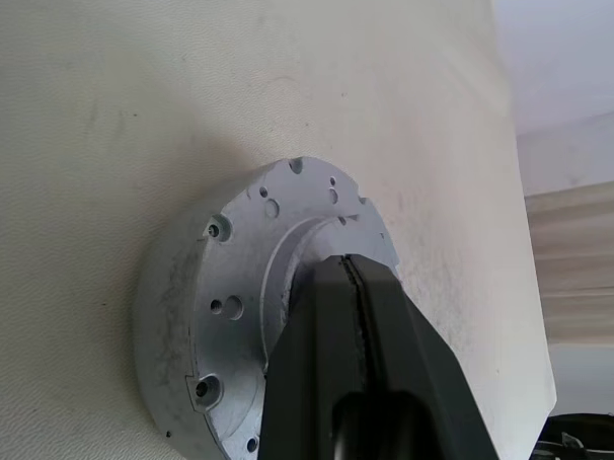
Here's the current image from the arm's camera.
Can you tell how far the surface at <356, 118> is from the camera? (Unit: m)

0.214

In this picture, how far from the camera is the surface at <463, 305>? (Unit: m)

0.305

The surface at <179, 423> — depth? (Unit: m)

0.087

